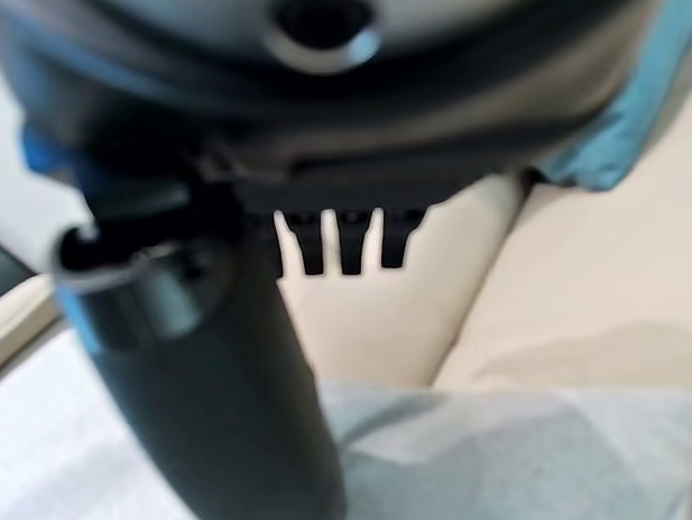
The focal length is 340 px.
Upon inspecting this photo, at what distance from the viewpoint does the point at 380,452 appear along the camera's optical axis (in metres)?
0.135

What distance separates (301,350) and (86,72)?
64 mm

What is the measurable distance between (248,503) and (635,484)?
0.147 m

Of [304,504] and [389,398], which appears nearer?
[304,504]

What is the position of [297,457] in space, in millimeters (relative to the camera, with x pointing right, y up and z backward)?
(-12, -48, -80)

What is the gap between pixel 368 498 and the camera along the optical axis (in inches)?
4.84

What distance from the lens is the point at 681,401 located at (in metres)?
0.140

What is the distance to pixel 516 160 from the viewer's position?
5.7cm

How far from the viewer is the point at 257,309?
6.6cm

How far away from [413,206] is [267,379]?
0.047 metres

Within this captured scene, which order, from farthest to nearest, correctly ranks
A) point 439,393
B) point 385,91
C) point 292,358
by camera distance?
point 439,393, point 292,358, point 385,91

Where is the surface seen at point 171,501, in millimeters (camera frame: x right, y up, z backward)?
(-73, -100, -137)

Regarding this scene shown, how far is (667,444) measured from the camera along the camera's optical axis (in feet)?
0.440

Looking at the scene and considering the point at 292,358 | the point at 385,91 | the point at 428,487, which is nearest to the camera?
the point at 385,91

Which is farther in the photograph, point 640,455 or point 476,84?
point 640,455

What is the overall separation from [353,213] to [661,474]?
159 mm

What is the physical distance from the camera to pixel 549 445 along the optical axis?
0.136m

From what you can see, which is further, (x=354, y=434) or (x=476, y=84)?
(x=354, y=434)

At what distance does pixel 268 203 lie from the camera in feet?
0.218

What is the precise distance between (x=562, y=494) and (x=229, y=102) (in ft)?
0.532

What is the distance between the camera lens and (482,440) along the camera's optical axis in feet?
0.453

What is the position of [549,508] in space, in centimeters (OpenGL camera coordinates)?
(7.4, -9.0, -11.8)
